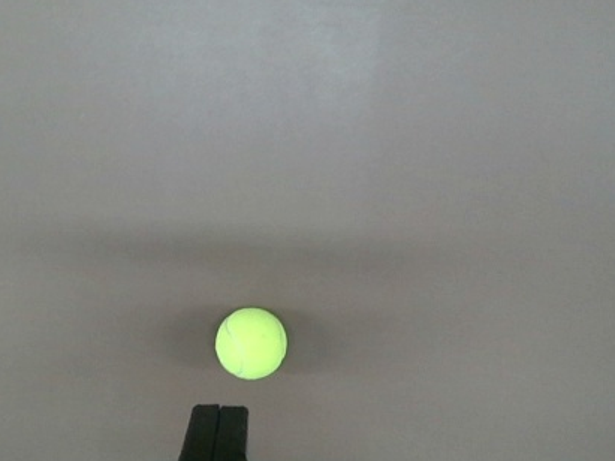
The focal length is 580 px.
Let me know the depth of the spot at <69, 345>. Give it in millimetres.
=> 534
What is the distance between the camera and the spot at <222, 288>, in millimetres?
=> 537
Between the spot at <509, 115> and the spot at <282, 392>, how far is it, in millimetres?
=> 330
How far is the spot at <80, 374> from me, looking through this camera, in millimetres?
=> 540
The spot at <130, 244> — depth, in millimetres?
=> 521
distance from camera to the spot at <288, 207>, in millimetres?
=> 527
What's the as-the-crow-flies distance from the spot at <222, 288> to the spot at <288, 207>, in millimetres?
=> 97
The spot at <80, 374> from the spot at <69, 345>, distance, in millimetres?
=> 31
